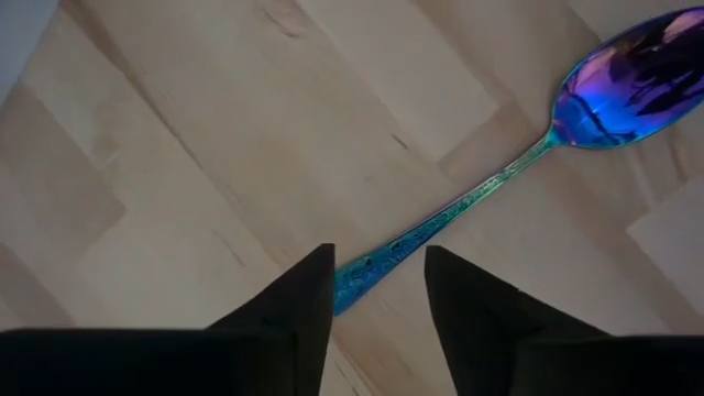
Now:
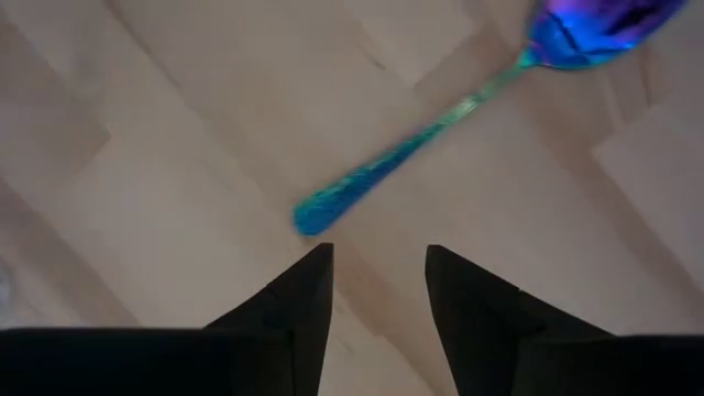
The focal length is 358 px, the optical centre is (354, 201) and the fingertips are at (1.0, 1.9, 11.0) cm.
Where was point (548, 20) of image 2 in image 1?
[573, 102]
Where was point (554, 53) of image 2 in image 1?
[581, 133]
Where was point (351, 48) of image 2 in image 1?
[374, 127]
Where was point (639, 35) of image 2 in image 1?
[669, 118]
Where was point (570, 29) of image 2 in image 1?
[596, 111]
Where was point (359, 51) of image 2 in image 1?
[382, 129]
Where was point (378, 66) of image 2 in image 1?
[403, 145]
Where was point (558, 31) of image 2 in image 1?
[584, 112]
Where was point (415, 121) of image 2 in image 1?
[441, 200]
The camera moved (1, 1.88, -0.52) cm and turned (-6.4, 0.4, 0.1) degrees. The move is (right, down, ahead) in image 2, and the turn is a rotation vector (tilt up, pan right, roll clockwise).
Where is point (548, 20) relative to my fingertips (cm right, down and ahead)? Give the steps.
Same point in image 1: (573, 102)
Lens distortion: small
Corrected for the turn = (573, 102) rotated by (6.4, -0.4, -0.1) degrees = (578, 58)
Disparity in y = 58 - 20 = 38 px
Pixels from centre = 58 - 201 = -143 px
Depth = (focal length * move down - pixels from centre * move ahead) / disparity = (358 * 1.88 - (-143) * (-0.52)) / 38 = (673.04 - 74.36) / 38 = 598.68 / 38 = 15.8 cm
Right of the camera ~ 8.7 cm
Down from the camera ~ -8.1 cm
From the fingertips = (right, down, depth) - fingertips = (8.7, -8.1, 15.8) - (1.0, 1.9, 11.0) = (7.7, -10.0, 4.8) cm
Would closing now pinch that exact spot? no
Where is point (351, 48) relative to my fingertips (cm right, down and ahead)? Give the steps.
Same point in image 1: (374, 127)
Lens distortion: small
Corrected for the turn = (374, 127) rotated by (6.4, -0.4, -0.1) degrees = (372, 84)
Disparity in y = 84 - 48 = 36 px
Pixels from centre = 84 - 201 = -117 px
Depth = (focal length * move down - pixels from centre * move ahead) / disparity = (358 * 1.88 - (-117) * (-0.52)) / 36 = (673.04 - 60.84) / 36 = 612.2 / 36 = 17.0 cm
Right of the camera = (x - centre x) * depth / focal length = (351 - 354) * 17.0 / 358 = -0.1 cm
Down from the camera = (y - centre y) * depth / focal length = (48 - 201) * 17.0 / 358 = -7.3 cm
From the fingertips = (right, down, depth) - fingertips = (-0.1, -7.3, 17.0) - (1.0, 1.9, 11.0) = (-1.1, -9.2, 6.0) cm
Would closing now pinch that exact spot? no
